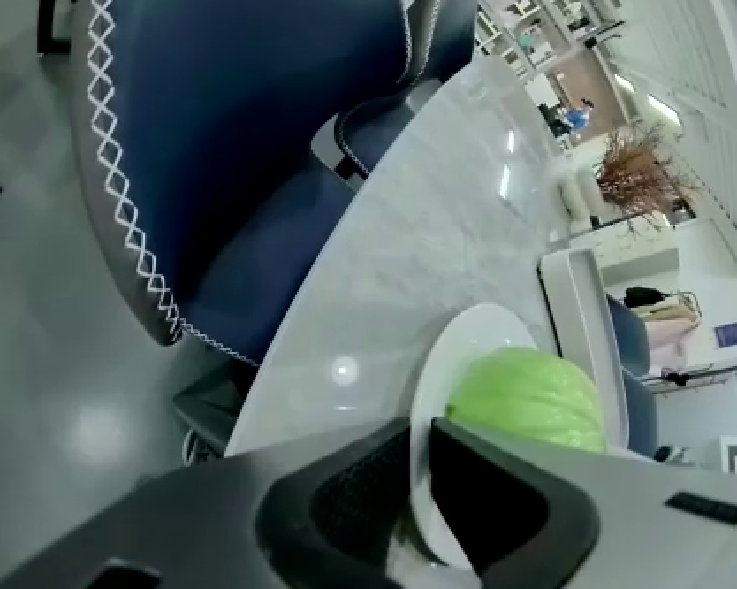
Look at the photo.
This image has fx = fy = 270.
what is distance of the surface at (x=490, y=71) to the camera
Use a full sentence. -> The distance from the camera to the surface at (x=490, y=71) is 39.6 centimeters.
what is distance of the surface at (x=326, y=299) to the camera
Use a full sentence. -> The distance from the camera to the surface at (x=326, y=299) is 10.3 centimeters.
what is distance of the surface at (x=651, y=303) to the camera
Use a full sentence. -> The distance from the camera to the surface at (x=651, y=303) is 208.9 centimeters.
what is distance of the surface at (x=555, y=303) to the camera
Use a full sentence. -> The distance from the camera to the surface at (x=555, y=303) is 22.9 centimeters.
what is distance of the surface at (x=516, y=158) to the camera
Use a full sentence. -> The distance from the camera to the surface at (x=516, y=158) is 31.1 centimeters.
